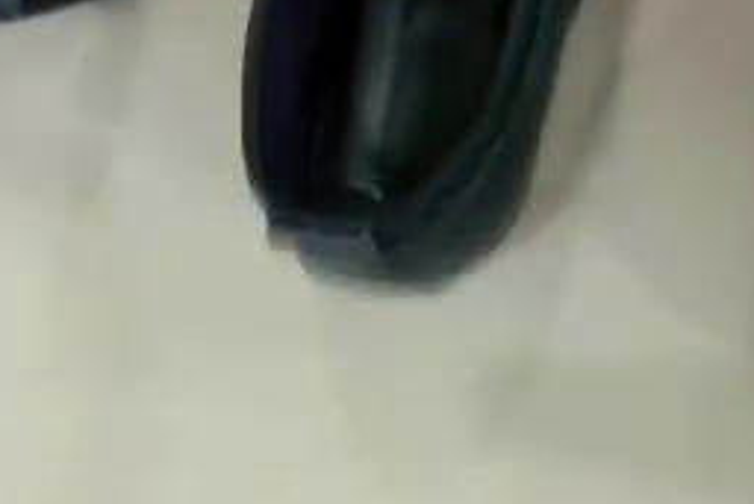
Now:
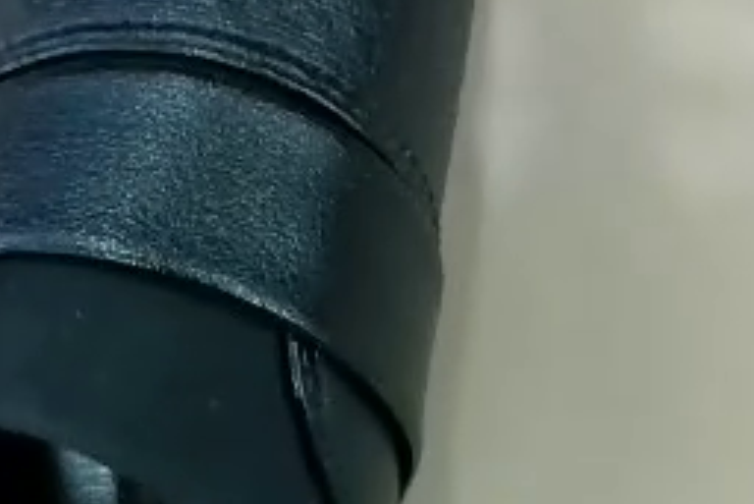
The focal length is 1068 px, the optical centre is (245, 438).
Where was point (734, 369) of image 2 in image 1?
out of view
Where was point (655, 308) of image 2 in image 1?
out of view
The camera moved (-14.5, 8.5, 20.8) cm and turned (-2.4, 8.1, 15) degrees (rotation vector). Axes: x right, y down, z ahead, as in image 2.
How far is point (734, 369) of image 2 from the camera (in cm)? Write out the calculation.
In image 1: out of view, so can't triangulate
Depth by eye ≈ 17.9 cm
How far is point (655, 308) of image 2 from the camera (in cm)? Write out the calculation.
In image 1: out of view, so can't triangulate
Depth by eye ≈ 17.8 cm
